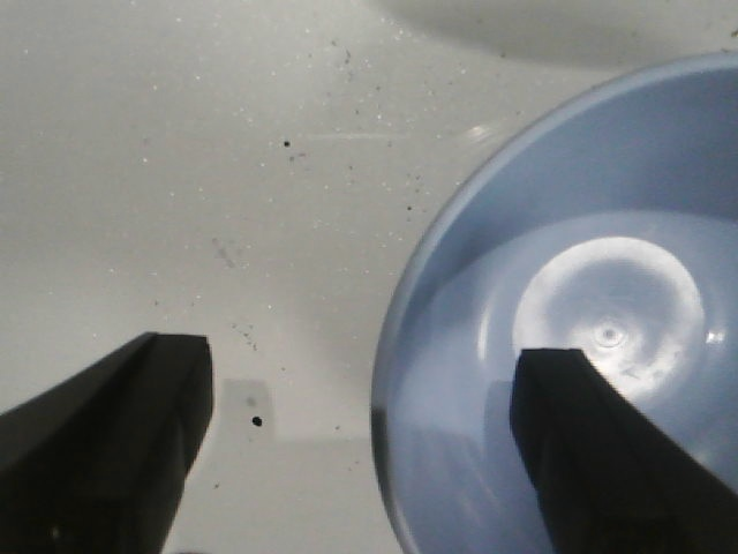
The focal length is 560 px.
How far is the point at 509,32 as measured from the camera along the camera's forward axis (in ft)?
0.505

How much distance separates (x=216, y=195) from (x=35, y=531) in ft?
0.362

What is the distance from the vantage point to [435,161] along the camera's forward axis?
160 mm

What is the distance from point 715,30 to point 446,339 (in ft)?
0.361

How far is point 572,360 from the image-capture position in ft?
0.339

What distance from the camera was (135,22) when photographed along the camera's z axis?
0.158m

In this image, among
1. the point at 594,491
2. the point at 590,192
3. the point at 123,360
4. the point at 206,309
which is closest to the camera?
the point at 594,491

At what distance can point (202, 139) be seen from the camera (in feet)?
0.532

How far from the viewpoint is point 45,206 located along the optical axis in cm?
16.5

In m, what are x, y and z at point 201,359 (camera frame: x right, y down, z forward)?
(-0.030, 0.019, 0.101)

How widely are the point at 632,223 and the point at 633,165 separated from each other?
0.027 metres

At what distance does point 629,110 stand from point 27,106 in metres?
0.157

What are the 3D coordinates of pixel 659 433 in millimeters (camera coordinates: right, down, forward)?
(42, 27, 83)

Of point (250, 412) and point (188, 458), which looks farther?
point (250, 412)

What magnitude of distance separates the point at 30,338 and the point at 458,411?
128 millimetres

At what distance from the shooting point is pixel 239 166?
0.535ft

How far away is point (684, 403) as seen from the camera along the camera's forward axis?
0.167 metres

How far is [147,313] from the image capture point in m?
0.170

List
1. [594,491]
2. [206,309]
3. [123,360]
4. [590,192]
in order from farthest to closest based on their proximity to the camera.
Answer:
1. [206,309]
2. [590,192]
3. [123,360]
4. [594,491]

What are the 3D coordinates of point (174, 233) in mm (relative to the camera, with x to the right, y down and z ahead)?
(-57, -5, 166)

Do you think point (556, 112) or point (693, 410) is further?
point (693, 410)
